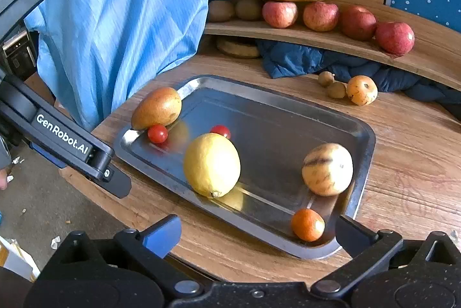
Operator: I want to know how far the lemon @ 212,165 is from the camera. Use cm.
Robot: 20.7 cm.
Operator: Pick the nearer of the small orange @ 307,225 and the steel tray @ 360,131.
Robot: The small orange.
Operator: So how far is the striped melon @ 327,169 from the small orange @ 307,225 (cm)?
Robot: 5.4 cm.
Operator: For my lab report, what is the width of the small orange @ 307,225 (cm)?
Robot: 3.0 cm.
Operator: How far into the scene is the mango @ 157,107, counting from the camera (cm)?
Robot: 28.2 cm.
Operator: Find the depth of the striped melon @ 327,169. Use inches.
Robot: 8.4 in.
